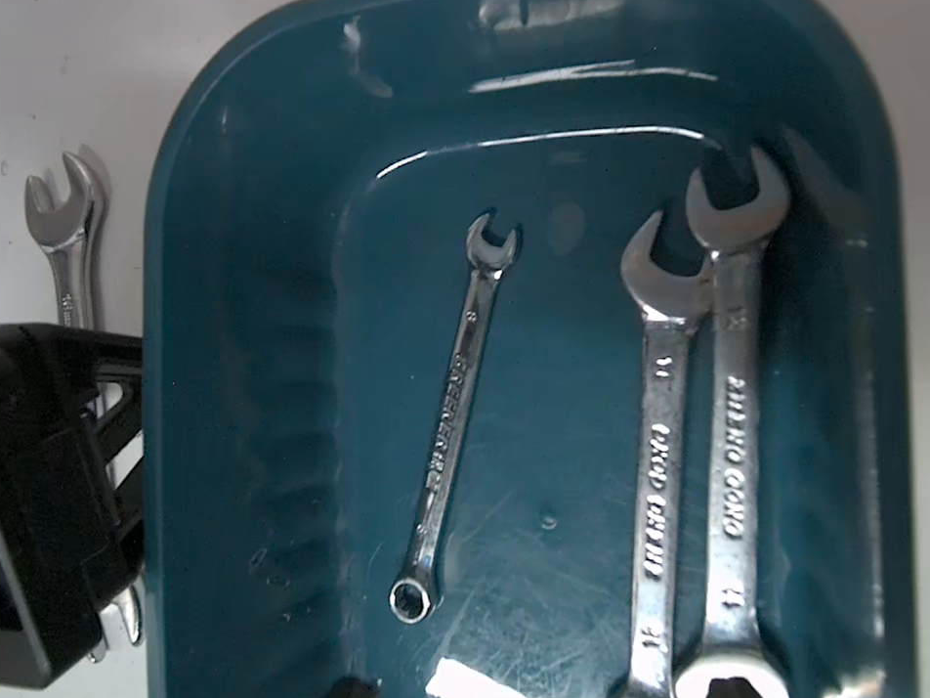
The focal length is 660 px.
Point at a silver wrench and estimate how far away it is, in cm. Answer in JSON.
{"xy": [411, 594], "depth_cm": 20.7}
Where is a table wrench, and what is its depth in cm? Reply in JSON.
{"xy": [731, 232], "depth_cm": 17.6}
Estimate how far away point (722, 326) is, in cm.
18.0
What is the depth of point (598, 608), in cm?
19.1
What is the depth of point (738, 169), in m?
0.180
